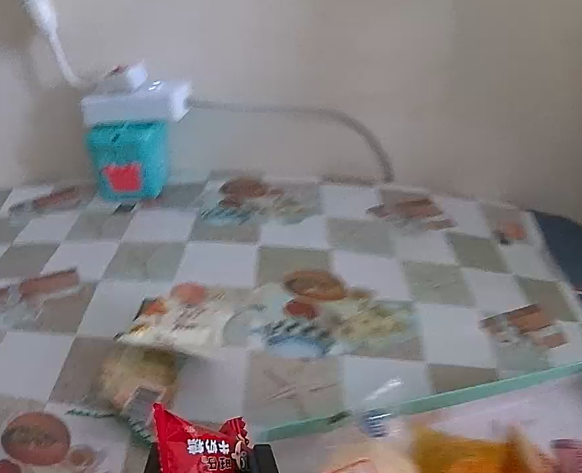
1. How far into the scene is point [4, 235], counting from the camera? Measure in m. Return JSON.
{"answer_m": 0.382}
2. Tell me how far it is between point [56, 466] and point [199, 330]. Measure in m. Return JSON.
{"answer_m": 0.125}
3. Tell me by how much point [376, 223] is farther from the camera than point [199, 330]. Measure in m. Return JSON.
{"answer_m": 0.184}
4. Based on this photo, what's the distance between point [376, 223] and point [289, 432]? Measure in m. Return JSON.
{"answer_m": 0.273}
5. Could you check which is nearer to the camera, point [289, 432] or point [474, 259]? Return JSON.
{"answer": "point [289, 432]"}
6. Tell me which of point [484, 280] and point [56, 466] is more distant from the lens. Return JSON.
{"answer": "point [484, 280]"}
